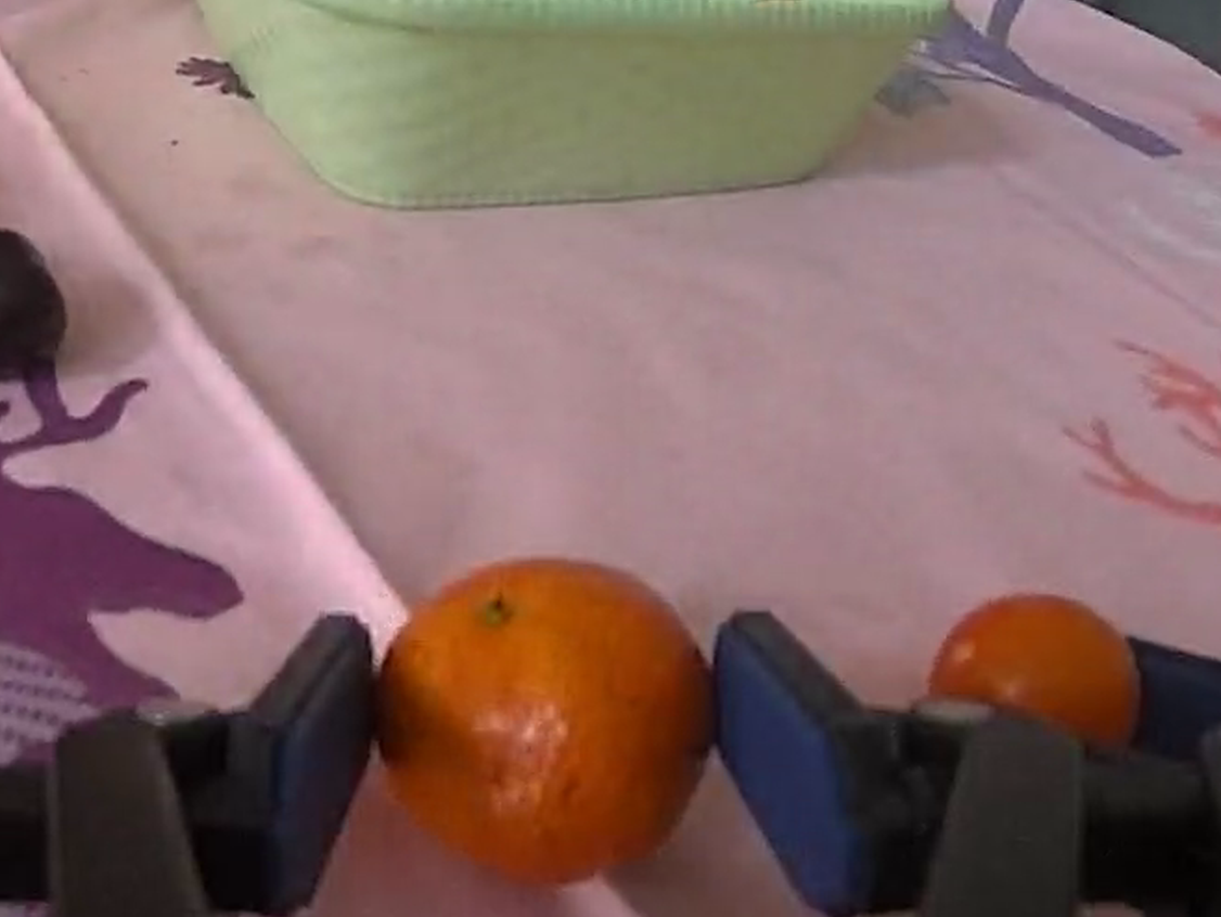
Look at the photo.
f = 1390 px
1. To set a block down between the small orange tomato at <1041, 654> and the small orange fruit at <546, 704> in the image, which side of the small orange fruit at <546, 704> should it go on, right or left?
right
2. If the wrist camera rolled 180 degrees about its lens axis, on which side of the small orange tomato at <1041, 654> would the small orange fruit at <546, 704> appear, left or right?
right
